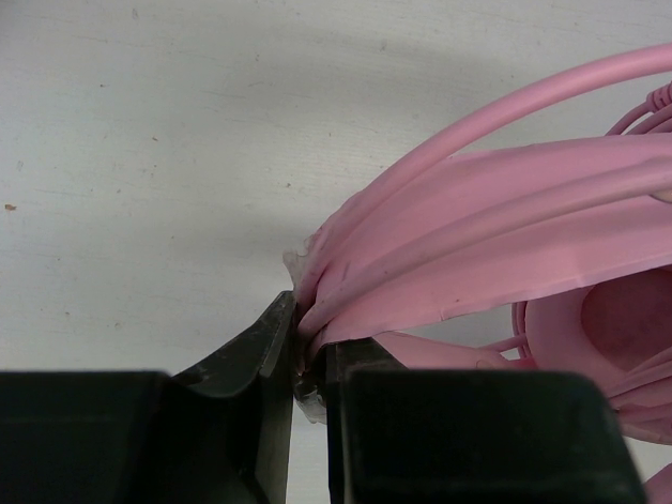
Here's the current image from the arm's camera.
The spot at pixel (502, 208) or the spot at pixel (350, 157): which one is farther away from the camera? spot at pixel (350, 157)
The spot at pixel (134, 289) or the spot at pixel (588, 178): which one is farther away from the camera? spot at pixel (134, 289)
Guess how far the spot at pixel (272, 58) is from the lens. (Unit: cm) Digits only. 28.7
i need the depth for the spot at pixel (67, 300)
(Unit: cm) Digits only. 28.5
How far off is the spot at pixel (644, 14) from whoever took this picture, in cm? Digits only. 31.7
